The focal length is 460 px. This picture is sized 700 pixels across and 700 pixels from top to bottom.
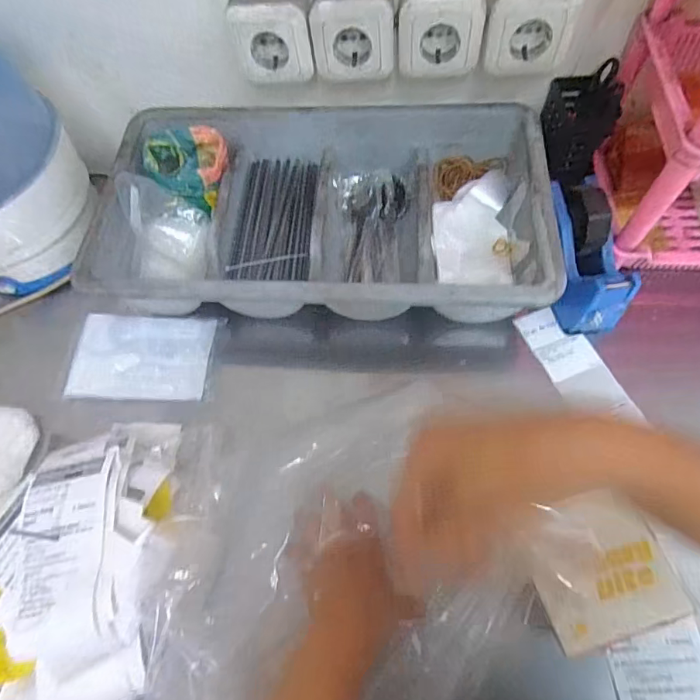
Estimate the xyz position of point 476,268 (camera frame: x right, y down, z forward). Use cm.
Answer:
(14.6, -9.4, 53.3)

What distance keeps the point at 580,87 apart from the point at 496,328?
0.958 feet

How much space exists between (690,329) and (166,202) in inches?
26.34

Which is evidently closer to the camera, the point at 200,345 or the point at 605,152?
the point at 200,345

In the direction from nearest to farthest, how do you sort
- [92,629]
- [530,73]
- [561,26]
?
[92,629] < [561,26] < [530,73]

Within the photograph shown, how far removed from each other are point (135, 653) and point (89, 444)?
7.49 inches

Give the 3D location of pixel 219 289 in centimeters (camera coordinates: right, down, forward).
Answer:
(-13.3, -6.2, 47.0)

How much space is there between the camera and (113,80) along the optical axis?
0.585m

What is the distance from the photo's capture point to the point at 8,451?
0.491m

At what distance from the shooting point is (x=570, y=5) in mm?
421

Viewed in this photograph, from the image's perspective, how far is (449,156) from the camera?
0.624 metres

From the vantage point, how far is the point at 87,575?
0.361m

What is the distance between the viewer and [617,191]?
601mm

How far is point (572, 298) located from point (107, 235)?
521 millimetres

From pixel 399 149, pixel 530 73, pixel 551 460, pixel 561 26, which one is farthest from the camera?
pixel 399 149

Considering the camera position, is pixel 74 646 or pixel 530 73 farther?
pixel 530 73

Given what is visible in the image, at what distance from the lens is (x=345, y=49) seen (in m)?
0.486

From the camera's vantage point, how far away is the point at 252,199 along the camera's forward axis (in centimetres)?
58.8

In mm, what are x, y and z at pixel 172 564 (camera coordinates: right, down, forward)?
(-149, 179, 386)

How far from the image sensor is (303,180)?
604 millimetres

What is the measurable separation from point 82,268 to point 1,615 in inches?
12.79

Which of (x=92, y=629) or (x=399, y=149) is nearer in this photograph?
(x=92, y=629)

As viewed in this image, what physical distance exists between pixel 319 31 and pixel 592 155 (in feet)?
1.144
